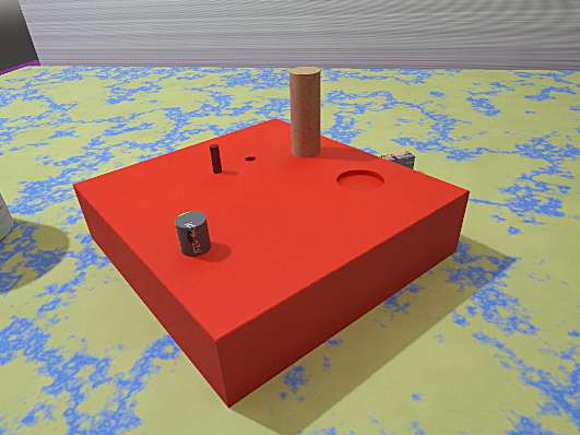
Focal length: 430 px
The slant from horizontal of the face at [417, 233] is 90 deg.
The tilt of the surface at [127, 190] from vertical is 90 deg.
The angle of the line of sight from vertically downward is 58 deg.
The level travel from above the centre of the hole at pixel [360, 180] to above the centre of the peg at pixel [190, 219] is 4in.
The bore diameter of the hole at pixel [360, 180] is 1in.
